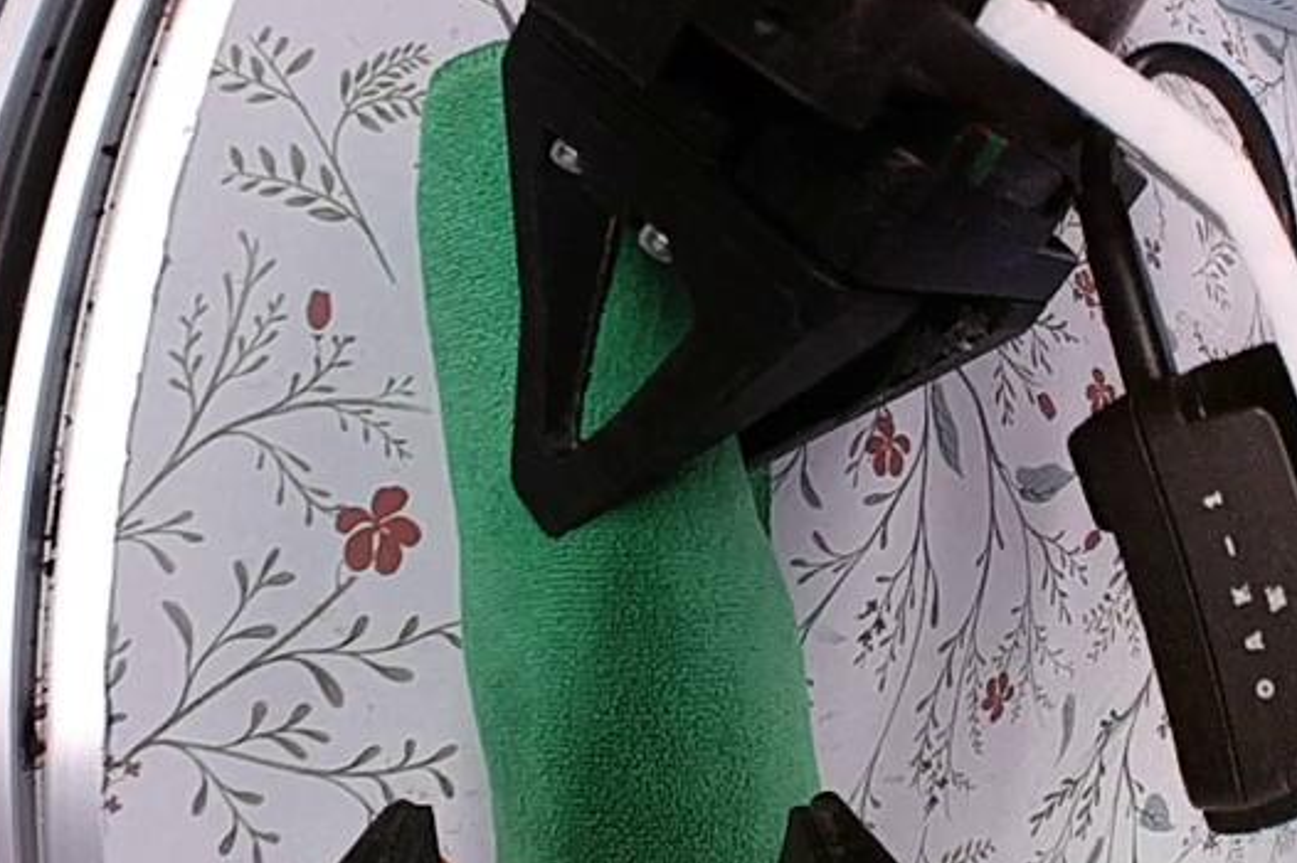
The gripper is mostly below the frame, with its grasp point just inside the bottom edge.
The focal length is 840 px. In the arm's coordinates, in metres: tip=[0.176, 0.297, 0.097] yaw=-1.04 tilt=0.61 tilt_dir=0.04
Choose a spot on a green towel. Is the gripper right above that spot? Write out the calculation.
Green towel: pixel (632, 644)
Where the gripper would land: (539, 749)
Error right in the picture ~ 0.014 m
Error up in the picture ~ 0.017 m
Picture right, in the arm's axes = (cos(yaw), sin(yaw)) = (cos(-1.04), sin(-1.04)) = (0.506, -0.862)
Picture up, in the arm's axes = (-sin(yaw), cos(yaw)) = (0.862, 0.506)
Move = error right * picture right + error up * picture up = 0.014 * (0.506, -0.862) + 0.017 * (0.862, 0.506) = (0.022, -0.003) m
Goal = tip + move = (0.176, 0.297) + (0.022, -0.003) = (0.198, 0.294) m
Length of the move = sqrt(0.022**2 + (-0.003)**2) = 0.022 m
Lined up (within 0.02 m)? 0.022 >= 0.02, so no
